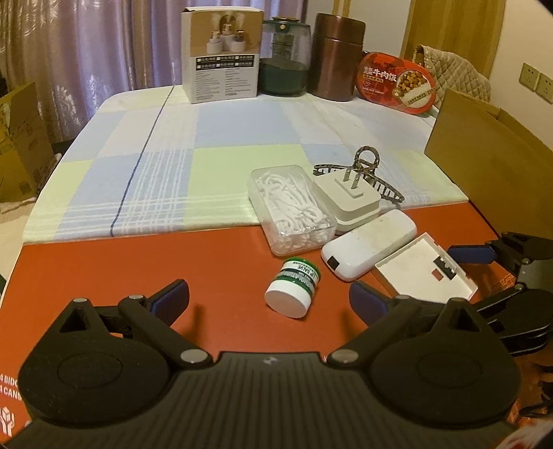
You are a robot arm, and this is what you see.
Compare the true physical dimensions of the small green-and-white lip salve jar seen at column 294, row 290 and the copper canister seen at column 335, row 59. Which is smaller?
the small green-and-white lip salve jar
If the small green-and-white lip salve jar seen at column 294, row 290 were pushed to the copper canister seen at column 335, row 59, would it move closer to the viewer or farther from the viewer?
farther
Which side of the image would the copper canister seen at column 335, row 59 move toward on its way to the checked cloth seen at column 207, row 138, the left or the right?
left
From the camera's view, to reach the open cardboard box seen at column 484, row 166, which way must the small green-and-white lip salve jar seen at column 294, row 290 travel horizontally?
right
To place the carton seen at column 221, row 55 at the red food tub seen at column 397, row 86, which direction across the image would it travel, left or right?
right
